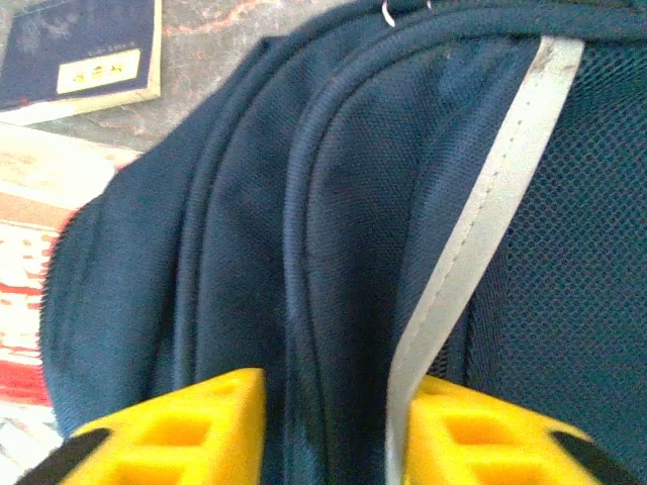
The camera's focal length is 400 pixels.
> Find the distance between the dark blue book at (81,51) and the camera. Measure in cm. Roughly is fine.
Depth: 40 cm.
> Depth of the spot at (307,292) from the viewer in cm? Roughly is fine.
It's roughly 8 cm from the lens.
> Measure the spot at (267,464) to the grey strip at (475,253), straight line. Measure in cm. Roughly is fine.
About 7 cm.
